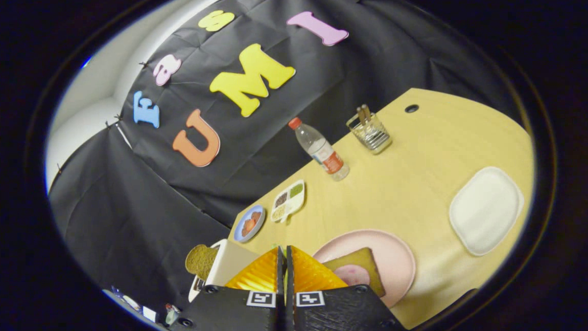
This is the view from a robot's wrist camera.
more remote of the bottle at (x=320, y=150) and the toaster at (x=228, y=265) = bottle
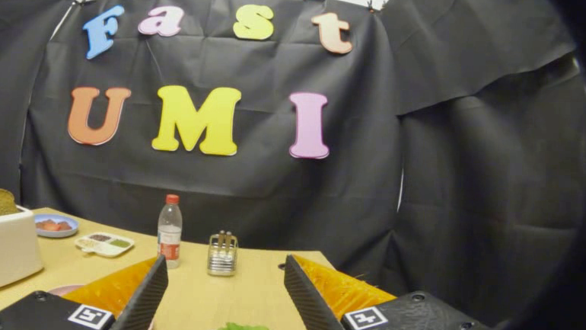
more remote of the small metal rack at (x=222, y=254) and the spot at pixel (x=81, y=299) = small metal rack at (x=222, y=254)
